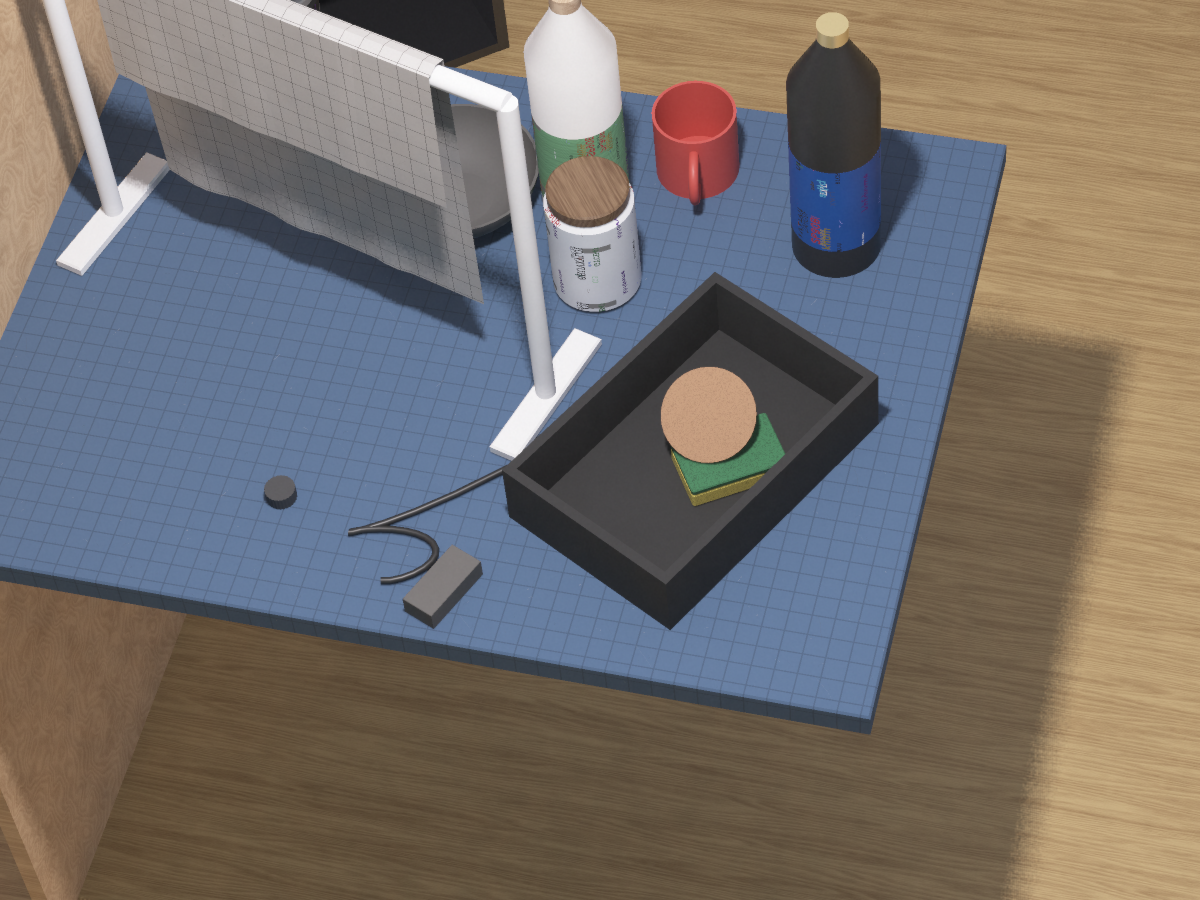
Q: From where this photo was taken, how far away is the coaster at <708, 415>? (in metres) Number only.
A: 3.10
Q: Find the depth of the bottle at <574, 89>. (in metres) Number only.
A: 3.13
Q: farther from camera: the spot at pixel <1000, 254> or the block at <442, 586>?
A: spot at pixel <1000, 254>
Q: What's the range from the camera to the jar at <592, 234>? (in metres) Number only.
A: 3.15
